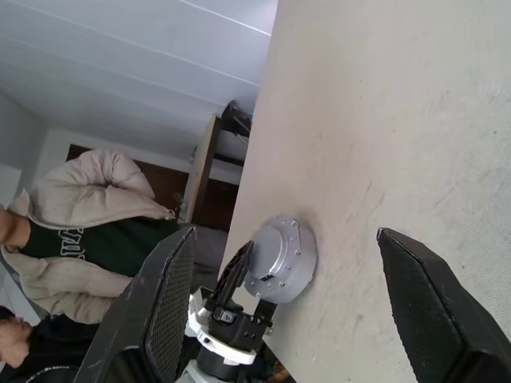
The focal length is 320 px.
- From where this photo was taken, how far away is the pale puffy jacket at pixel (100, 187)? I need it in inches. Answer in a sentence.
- The distance between the lens and the pale puffy jacket at pixel (100, 187) is 45.7 inches.
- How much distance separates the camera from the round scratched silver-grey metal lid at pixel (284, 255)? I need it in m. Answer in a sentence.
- The round scratched silver-grey metal lid at pixel (284, 255) sits 0.297 meters from the camera.
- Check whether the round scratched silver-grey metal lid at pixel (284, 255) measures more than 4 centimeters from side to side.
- yep
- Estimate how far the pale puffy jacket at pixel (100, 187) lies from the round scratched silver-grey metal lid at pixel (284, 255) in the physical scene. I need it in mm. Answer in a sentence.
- The real-world distance between the round scratched silver-grey metal lid at pixel (284, 255) and the pale puffy jacket at pixel (100, 187) is approximately 1053 millimeters.
